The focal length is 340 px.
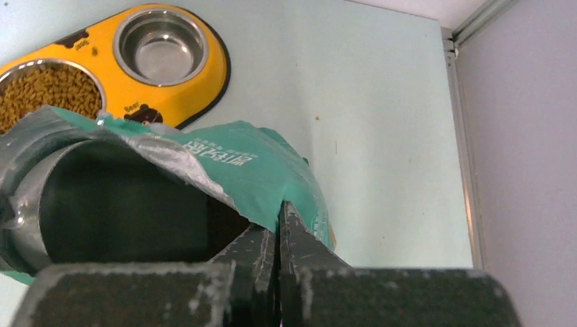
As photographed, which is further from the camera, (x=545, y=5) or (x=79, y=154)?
(x=545, y=5)

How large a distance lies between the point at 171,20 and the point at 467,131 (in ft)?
1.942

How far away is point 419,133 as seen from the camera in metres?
0.624

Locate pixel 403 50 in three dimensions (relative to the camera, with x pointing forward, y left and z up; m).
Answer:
(0.674, -0.228, 0.224)

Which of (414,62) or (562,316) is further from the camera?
(414,62)

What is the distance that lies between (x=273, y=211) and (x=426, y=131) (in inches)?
22.70

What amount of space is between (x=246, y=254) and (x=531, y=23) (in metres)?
0.728

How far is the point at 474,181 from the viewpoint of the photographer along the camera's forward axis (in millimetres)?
655

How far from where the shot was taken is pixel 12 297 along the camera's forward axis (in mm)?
392

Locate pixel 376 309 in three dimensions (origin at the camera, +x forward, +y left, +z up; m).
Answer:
(0.032, -0.008, -0.014)

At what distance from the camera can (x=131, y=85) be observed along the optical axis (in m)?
0.462

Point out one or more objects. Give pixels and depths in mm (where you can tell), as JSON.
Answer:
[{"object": "scoop", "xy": [29, 196], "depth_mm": 140}, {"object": "bag", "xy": [252, 165]}]

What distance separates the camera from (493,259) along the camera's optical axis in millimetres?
621

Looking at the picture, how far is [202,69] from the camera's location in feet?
1.635

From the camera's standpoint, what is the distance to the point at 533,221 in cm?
55.6

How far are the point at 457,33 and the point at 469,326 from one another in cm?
85.6

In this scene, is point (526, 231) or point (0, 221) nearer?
point (0, 221)

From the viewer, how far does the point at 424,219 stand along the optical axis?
57.4 cm
